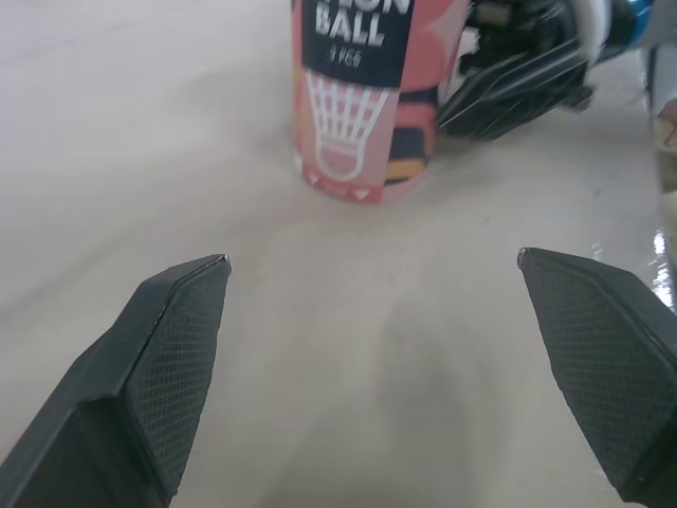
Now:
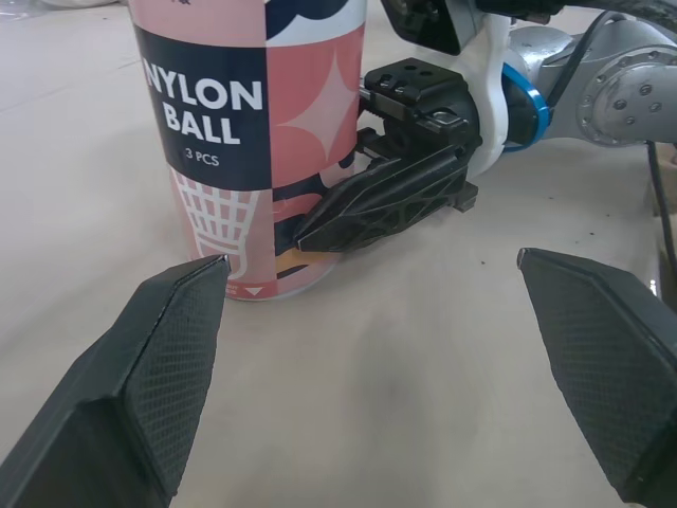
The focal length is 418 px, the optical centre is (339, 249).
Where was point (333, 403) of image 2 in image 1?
[337, 355]
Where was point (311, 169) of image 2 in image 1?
moved
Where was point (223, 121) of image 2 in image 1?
moved
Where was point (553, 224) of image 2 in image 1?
[557, 185]
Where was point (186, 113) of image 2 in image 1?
moved
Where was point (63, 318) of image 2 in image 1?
[47, 272]
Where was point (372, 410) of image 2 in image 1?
[378, 361]
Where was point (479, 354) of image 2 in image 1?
[487, 307]
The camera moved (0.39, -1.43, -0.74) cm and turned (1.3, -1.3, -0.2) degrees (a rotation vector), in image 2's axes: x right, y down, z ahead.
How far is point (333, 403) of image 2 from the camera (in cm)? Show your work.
In image 1: (337, 355)
Lens distortion: small
Corrected for the turn = (337, 355) rotated by (-1.3, 1.3, 0.2) degrees = (346, 365)
Shift in y = 365 − 403 = -38 px
Pixels from centre = 365 − 249 = 116 px
Depth = (focal length × move down − pixels from centre × move ahead) ÷ shift = (418 × (-1.43) − 116 × (-0.74)) ÷ (-38) = (-597.74 − (-85.84)) ÷ (-38) = -511.9 ÷ (-38) = 13.5 cm
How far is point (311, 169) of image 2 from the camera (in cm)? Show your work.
In image 1: it moved, so can't triangulate
Depth ≈ 13.5 cm
